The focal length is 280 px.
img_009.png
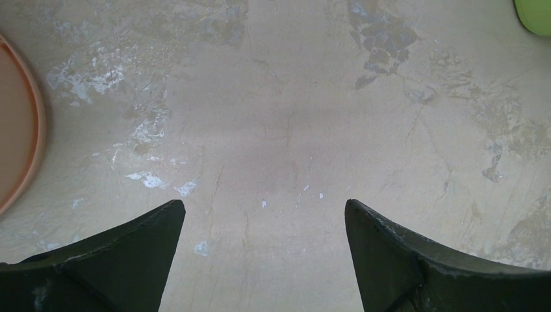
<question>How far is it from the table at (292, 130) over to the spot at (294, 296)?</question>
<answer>~0.20 m</answer>
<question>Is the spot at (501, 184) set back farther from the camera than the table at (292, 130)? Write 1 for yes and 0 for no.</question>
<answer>1</answer>
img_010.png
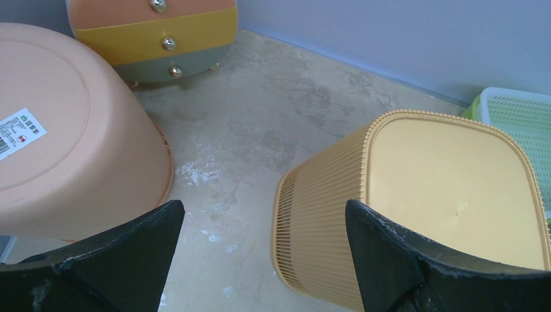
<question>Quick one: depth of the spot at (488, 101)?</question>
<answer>Roughly 0.60 m from the viewpoint.</answer>
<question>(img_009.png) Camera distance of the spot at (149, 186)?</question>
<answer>I'd say 0.30 m.</answer>
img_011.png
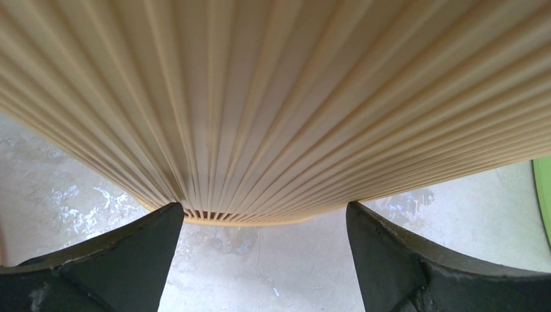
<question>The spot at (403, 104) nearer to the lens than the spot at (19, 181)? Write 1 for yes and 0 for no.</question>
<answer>1</answer>
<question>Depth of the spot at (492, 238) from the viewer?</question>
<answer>0.36 m or so.</answer>
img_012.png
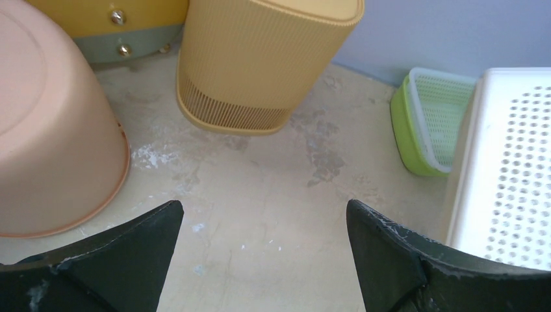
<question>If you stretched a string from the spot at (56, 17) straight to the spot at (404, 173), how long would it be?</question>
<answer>Around 0.74 m, point to point.</answer>
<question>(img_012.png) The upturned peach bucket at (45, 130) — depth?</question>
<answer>0.24 m from the camera.</answer>
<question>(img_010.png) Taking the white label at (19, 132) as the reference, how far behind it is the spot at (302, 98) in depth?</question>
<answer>0.35 m more distance.</answer>
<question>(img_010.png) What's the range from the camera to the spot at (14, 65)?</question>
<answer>About 0.26 m from the camera.</answer>
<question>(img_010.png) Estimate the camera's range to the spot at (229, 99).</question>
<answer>I'd say 0.57 m.</answer>
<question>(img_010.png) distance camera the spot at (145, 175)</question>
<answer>Its depth is about 0.38 m.</answer>
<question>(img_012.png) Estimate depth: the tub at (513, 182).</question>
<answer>0.32 m from the camera.</answer>
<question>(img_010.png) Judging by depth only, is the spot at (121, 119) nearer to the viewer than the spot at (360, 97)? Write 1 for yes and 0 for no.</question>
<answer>1</answer>
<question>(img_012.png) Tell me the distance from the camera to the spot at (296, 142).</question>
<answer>I'd estimate 0.62 m.</answer>
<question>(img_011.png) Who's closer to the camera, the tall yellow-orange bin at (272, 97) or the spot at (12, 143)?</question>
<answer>The closer one is the tall yellow-orange bin at (272, 97).</answer>
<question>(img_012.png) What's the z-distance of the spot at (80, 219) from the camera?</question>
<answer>0.42 m or so.</answer>
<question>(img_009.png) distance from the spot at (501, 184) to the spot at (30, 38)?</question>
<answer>About 0.61 m.</answer>
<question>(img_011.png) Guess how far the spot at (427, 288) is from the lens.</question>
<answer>I'd say 0.07 m.</answer>
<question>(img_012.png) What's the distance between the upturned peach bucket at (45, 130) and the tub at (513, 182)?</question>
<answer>About 0.48 m.</answer>
